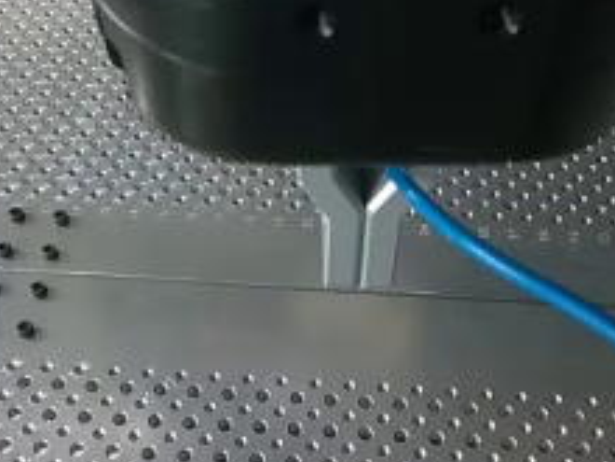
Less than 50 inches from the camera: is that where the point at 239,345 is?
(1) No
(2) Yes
2
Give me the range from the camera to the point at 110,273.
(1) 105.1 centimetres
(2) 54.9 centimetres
2
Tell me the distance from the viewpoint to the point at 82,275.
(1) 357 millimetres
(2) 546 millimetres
2
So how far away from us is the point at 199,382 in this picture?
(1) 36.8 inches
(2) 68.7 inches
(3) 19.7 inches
3
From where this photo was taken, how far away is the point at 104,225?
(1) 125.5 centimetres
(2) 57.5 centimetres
2
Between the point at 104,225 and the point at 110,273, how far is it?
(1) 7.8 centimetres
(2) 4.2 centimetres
2
